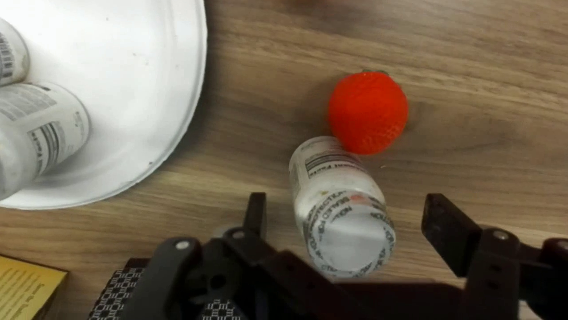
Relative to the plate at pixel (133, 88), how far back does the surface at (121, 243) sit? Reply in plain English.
Just about 1.8 inches.
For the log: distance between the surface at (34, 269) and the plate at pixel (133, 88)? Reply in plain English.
Roughly 6.1 inches in a straight line.
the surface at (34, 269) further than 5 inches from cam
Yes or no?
Yes.
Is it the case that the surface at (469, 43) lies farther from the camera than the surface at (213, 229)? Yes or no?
No.
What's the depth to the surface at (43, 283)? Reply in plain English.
Close to 8.9 inches.
